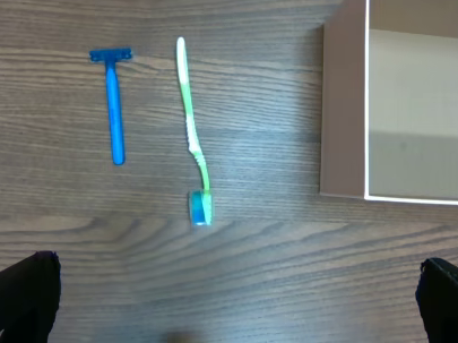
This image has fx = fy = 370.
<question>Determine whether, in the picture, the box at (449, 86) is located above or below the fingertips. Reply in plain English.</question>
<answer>The box at (449, 86) appears above the fingertips in the picture.</answer>
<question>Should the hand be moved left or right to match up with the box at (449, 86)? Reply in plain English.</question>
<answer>To center on the box, the arm must translate right.</answer>
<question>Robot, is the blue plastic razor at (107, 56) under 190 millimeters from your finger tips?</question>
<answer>no</answer>
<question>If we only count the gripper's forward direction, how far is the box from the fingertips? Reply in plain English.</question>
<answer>The approach depth from the fingertips to the box is about 325 millimeters.</answer>
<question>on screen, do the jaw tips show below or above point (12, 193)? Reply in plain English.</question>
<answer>In the picture, the jaw tips are below point (12, 193).</answer>
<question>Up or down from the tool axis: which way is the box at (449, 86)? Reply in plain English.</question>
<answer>For pointing at the box at (449, 86), the required vertical shift in the gripper's own frame is down.</answer>
